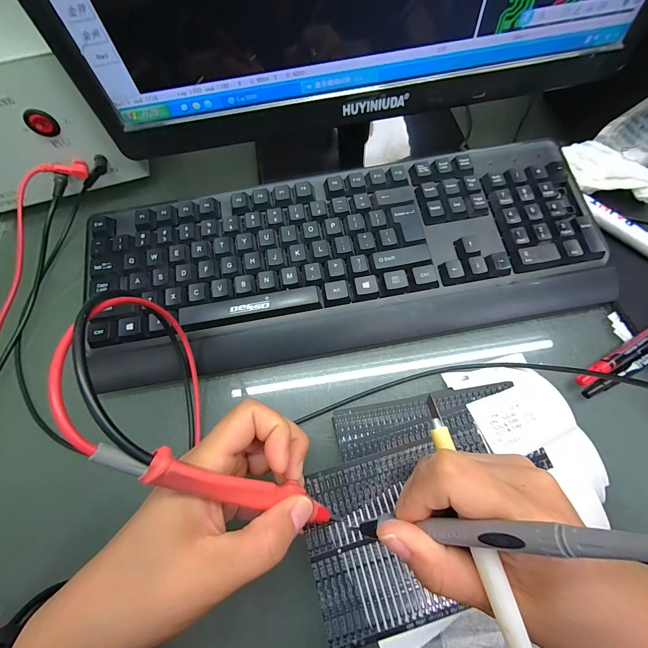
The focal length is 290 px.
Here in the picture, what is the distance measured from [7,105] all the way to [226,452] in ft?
1.093

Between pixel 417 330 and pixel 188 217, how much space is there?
0.724ft

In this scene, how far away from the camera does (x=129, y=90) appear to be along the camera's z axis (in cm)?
21.8

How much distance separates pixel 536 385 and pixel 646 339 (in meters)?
0.108

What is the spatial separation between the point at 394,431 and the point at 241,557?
118 millimetres

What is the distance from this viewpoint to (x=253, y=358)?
23.8 cm

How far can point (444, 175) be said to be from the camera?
256mm

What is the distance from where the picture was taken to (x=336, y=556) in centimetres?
17.9

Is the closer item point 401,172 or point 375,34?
point 401,172

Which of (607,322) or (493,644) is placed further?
(607,322)

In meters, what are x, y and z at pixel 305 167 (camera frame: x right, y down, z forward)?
(-0.022, -0.178, 0.327)

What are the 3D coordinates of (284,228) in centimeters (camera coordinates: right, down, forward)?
(-3.4, -8.2, 24.7)

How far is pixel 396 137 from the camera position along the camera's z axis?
477 millimetres

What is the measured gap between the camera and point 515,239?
0.238m

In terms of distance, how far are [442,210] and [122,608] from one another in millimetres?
312

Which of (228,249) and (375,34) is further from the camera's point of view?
(375,34)

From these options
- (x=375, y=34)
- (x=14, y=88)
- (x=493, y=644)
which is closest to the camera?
(x=493, y=644)

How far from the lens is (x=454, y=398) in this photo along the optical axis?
0.207 meters

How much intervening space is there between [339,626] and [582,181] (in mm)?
422

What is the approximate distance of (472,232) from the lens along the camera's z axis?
249 millimetres

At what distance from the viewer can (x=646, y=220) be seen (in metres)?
0.280

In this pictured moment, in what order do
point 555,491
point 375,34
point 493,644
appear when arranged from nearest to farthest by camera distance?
point 555,491
point 493,644
point 375,34

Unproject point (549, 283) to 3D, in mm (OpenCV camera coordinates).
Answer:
(187, -34, 238)
